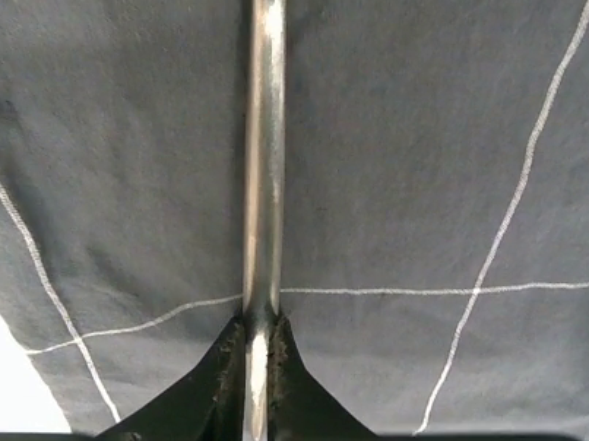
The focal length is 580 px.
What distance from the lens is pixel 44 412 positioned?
0.579ft

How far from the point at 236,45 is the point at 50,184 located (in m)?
0.044

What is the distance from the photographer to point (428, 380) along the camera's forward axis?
0.169m

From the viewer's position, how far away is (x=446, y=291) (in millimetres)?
138

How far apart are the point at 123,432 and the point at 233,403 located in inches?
0.87

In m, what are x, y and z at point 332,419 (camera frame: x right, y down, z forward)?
(0.006, 0.029, 0.082)

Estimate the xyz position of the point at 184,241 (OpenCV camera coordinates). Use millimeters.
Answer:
(-23, 4, 118)

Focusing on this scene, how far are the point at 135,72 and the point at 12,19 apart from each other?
0.060 feet

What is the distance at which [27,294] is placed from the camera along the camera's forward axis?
0.124 metres

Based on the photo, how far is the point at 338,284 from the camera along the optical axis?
5.25 inches

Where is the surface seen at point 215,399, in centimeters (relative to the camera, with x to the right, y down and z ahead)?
(-1.3, 2.9, 9.0)

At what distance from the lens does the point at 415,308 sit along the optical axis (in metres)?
0.142

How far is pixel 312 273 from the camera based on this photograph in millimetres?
130

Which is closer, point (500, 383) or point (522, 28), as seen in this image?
point (522, 28)

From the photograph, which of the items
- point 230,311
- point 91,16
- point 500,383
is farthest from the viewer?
point 500,383

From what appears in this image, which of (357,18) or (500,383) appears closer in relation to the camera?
(357,18)

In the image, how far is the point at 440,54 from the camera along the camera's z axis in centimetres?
9.3

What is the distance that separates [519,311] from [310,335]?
0.175ft

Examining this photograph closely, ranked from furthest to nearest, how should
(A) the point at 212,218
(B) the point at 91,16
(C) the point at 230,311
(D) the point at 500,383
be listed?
(D) the point at 500,383, (C) the point at 230,311, (A) the point at 212,218, (B) the point at 91,16

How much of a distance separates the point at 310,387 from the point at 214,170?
0.042 meters

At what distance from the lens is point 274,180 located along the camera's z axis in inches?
4.19

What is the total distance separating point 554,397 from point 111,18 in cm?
16.9
